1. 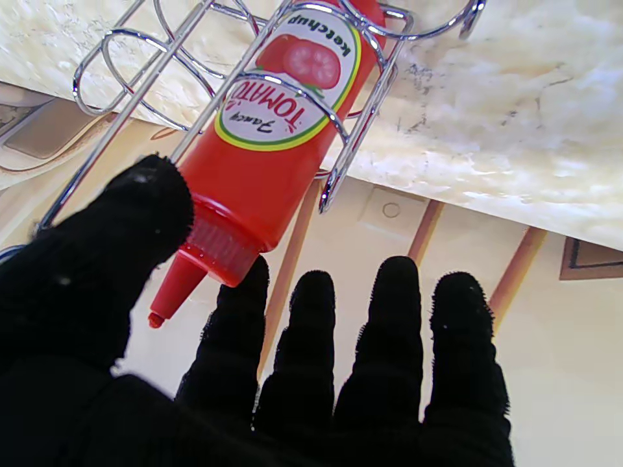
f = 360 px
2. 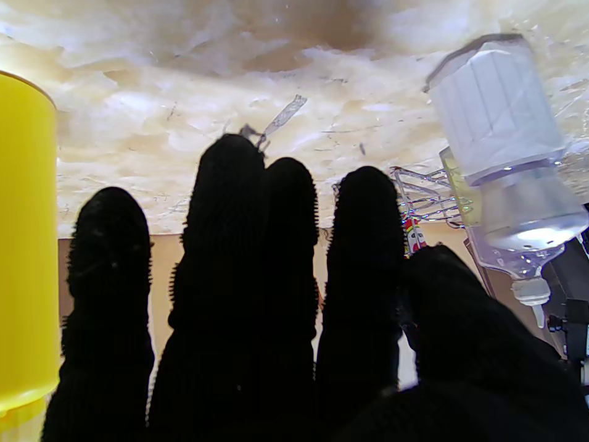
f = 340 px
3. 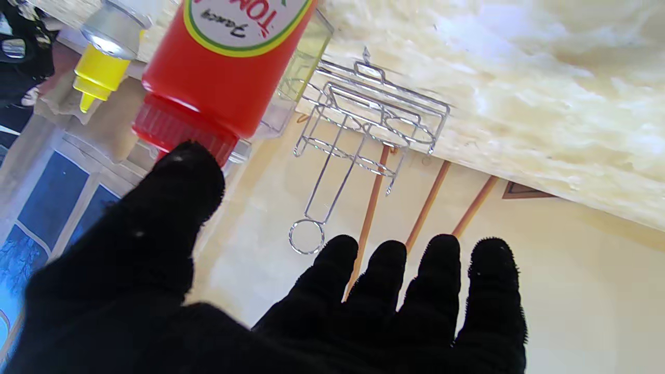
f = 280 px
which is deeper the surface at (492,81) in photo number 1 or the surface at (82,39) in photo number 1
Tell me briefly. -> the surface at (82,39) in photo number 1
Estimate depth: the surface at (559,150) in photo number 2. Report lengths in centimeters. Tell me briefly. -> Roughly 14.1 cm from the viewpoint.
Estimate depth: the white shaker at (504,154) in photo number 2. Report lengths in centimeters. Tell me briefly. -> 14.3 cm or so.
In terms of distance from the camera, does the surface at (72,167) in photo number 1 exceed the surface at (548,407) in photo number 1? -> yes
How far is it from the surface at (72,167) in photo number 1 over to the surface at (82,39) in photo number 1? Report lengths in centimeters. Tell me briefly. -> Around 11.8 cm, point to point.
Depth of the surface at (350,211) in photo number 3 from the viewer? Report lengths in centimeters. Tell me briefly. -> Its depth is about 48.3 cm.
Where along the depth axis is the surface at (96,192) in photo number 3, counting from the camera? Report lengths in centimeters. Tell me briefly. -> Its depth is about 61.5 cm.
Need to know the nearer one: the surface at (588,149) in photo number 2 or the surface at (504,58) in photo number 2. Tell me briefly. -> The surface at (504,58) in photo number 2 is nearer.
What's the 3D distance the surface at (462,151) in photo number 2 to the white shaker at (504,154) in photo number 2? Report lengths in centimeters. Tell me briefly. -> Somewhere around 1.8 cm.
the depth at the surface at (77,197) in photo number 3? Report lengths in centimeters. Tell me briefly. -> The surface at (77,197) in photo number 3 sits about 63.3 cm away.
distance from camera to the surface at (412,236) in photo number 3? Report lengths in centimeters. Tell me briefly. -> 44.2 cm, roughly.
